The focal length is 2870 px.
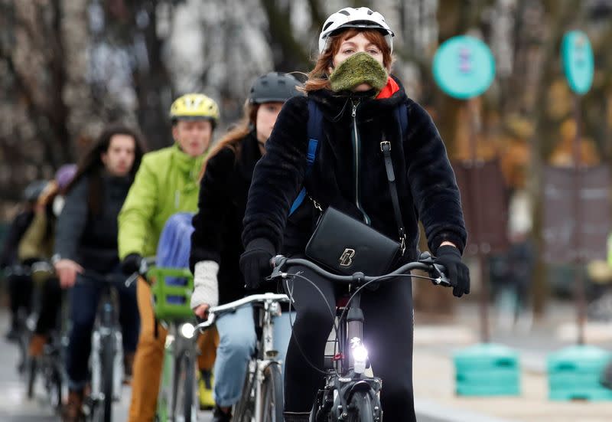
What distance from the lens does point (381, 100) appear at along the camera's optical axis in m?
9.56

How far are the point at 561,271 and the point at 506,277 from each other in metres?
23.1

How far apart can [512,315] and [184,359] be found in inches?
1826

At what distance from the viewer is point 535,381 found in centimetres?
2591

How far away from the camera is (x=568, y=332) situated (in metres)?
37.6

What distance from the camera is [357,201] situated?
957 centimetres

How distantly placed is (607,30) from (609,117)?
1003 centimetres

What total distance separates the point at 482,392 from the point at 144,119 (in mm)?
25043

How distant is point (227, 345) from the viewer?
1153cm

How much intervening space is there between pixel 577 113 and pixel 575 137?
3.43ft

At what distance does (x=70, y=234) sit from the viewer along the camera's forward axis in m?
17.0

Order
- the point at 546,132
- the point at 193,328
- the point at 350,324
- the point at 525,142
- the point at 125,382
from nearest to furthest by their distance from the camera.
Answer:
the point at 350,324
the point at 193,328
the point at 125,382
the point at 546,132
the point at 525,142

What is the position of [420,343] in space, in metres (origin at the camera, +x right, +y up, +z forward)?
(1.42, -1.64, 35.62)

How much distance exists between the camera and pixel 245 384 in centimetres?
1134

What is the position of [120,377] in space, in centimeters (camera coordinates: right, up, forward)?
(-105, -94, 1625)

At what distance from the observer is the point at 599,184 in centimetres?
2417

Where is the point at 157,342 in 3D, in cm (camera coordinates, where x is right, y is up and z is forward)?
(-74, -65, 1423)

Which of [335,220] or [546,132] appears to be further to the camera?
[546,132]

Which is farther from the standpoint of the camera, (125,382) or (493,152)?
(493,152)

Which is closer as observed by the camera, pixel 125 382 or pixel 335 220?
pixel 335 220

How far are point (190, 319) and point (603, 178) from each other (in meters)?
11.2

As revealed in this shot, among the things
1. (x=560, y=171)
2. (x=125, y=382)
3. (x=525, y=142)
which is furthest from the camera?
(x=525, y=142)

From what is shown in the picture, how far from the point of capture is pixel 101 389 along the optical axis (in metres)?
16.0
